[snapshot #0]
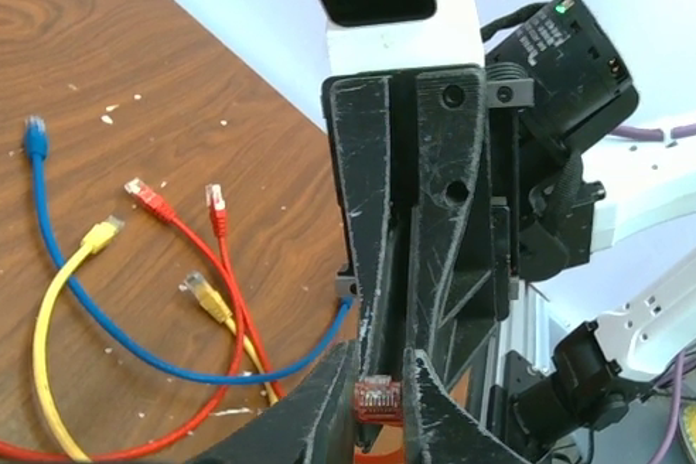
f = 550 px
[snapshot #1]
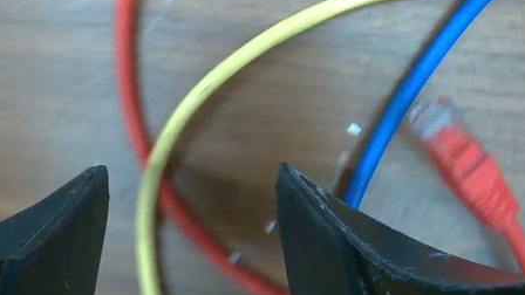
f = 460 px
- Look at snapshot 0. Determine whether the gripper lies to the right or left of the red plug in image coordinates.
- Right
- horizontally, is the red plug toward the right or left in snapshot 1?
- Right
